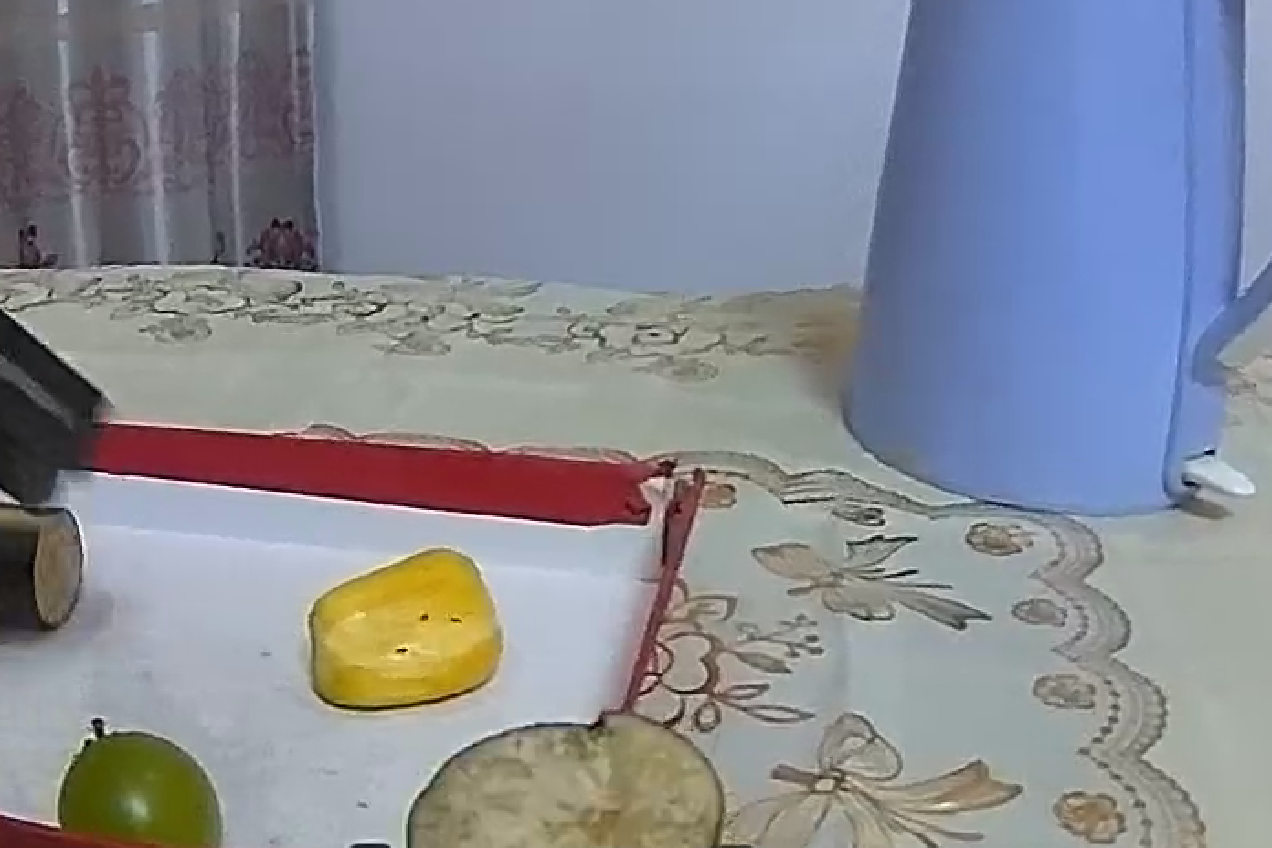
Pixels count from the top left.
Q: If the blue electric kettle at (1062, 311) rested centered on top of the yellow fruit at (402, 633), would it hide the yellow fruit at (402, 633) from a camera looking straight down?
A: Yes.
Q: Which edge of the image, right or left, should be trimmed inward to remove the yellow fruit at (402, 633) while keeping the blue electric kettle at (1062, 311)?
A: Left.
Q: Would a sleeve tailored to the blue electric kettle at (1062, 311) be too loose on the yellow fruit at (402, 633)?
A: Yes.
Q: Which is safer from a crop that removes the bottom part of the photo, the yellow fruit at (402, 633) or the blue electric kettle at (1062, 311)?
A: The blue electric kettle.
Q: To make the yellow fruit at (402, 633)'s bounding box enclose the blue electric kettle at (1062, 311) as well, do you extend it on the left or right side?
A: Right.
